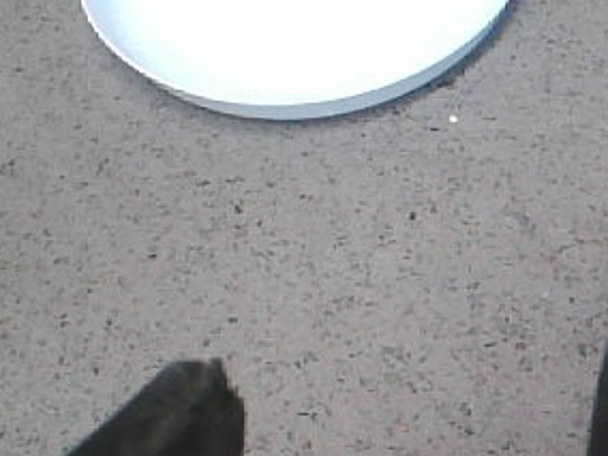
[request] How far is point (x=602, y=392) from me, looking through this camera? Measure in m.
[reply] about 0.125 m
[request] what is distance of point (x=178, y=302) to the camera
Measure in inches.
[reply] about 14.0 in
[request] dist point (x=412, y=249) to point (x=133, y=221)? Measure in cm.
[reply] about 9.9 cm
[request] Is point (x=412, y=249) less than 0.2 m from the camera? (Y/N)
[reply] N
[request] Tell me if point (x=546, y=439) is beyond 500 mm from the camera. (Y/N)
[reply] N
